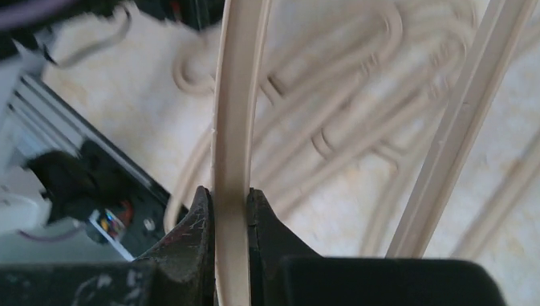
Which of the two, point (334, 26) or point (170, 14), is further from the camera? Tell me briefly. -> Probably point (334, 26).
Any idea how far point (391, 204) is from point (334, 26)? Tell me briefly. -> About 224 millimetres.
How distant is point (172, 92) from point (355, 106)? Tell me briefly. -> That's roughly 266 millimetres.
What's the distance from my viewpoint to point (250, 106)? Tell me briefly. -> Approximately 127 millimetres.
What is the distance between point (171, 157) and point (170, 14), measured point to point? Tell me briefly. -> About 258 millimetres.
